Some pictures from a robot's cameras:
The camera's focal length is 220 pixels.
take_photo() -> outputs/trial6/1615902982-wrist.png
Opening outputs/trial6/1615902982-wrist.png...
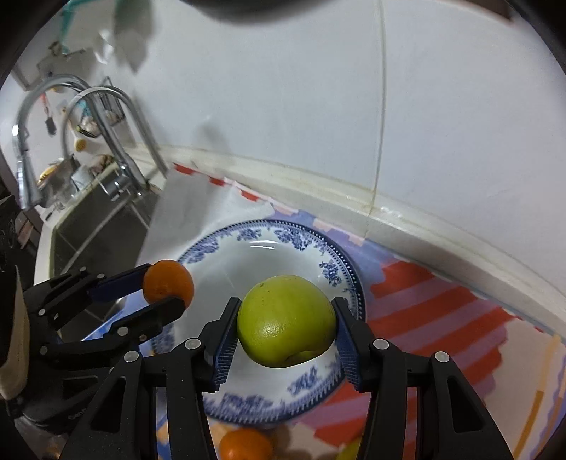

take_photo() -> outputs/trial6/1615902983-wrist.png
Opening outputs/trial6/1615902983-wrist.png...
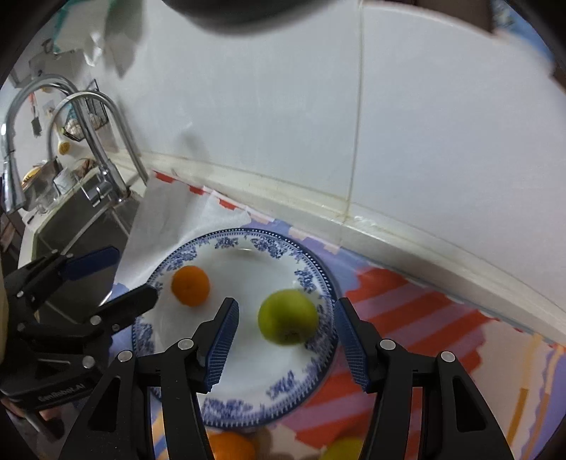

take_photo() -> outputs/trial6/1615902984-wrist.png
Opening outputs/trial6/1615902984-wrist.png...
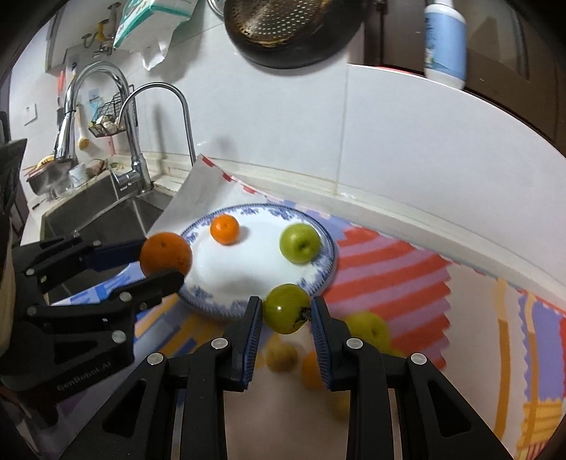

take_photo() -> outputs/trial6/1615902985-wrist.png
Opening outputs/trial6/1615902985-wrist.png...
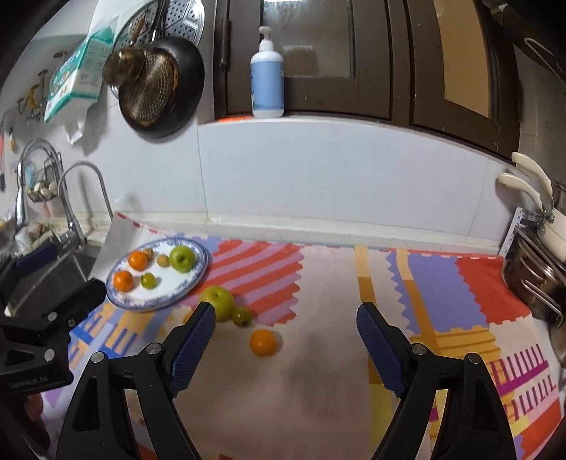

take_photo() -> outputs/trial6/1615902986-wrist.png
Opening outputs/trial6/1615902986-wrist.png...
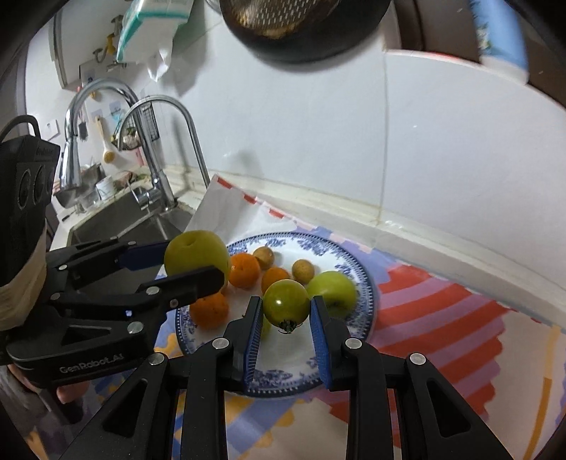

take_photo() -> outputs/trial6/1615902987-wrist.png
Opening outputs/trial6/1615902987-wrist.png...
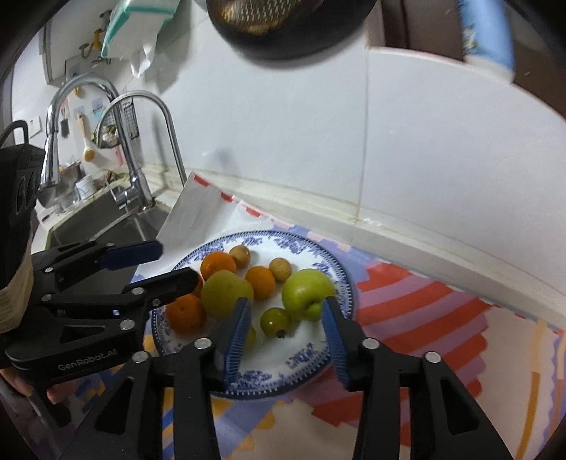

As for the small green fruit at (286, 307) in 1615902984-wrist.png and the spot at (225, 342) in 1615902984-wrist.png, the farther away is the small green fruit at (286, 307) in 1615902984-wrist.png.
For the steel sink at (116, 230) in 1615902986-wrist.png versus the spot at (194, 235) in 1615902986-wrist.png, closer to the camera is the spot at (194, 235) in 1615902986-wrist.png.
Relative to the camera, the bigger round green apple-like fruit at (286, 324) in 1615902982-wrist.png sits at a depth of 8.5 cm.
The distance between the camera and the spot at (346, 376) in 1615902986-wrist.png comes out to 6.4 cm.
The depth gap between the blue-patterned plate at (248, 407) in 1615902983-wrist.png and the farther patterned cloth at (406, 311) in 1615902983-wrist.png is 4.8 cm.
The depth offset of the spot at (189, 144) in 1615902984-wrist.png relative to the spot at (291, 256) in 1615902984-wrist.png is 5.3 cm.
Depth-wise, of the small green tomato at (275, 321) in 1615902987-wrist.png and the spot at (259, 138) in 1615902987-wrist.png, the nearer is the small green tomato at (275, 321) in 1615902987-wrist.png.
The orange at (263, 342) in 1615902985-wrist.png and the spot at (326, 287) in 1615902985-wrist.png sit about 15.2 cm from each other.
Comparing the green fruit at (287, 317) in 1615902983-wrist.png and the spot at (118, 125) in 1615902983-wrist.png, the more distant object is the spot at (118, 125) in 1615902983-wrist.png.
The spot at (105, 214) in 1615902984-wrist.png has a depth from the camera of 43.1 cm.
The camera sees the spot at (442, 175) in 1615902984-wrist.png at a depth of 22.8 cm.
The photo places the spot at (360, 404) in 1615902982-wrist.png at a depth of 13.6 cm.
